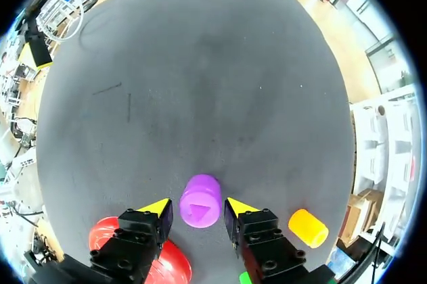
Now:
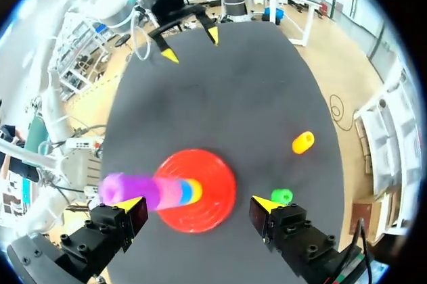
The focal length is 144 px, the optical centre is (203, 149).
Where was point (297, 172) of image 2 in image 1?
hidden
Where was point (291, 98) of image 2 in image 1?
[313, 128]
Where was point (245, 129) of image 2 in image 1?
hidden
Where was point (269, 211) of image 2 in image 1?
on the gripper
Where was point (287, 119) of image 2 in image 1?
[297, 177]
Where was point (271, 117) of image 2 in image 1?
[266, 175]
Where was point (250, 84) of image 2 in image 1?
[233, 82]
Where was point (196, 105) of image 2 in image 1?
[115, 131]
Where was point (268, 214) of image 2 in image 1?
on the gripper
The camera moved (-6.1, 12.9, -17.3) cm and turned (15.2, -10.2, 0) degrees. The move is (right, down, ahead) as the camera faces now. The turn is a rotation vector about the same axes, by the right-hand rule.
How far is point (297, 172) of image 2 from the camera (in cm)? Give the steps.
Same point in image 1: hidden, so can't triangulate
Estimated depth ≈ 24.2 cm
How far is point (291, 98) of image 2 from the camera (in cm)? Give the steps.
Same point in image 1: (313, 128)
Lens distortion: too large to triangulate
Estimated depth ≈ 27.9 cm
